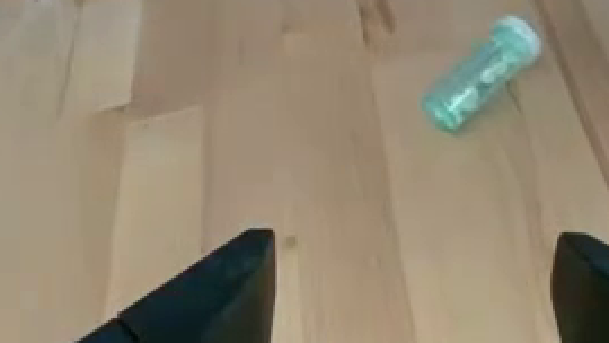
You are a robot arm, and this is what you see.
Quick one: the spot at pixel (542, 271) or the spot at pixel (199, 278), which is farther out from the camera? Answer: the spot at pixel (542, 271)
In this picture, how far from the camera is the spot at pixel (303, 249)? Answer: 338 mm
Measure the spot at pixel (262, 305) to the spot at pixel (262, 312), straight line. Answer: 1 mm
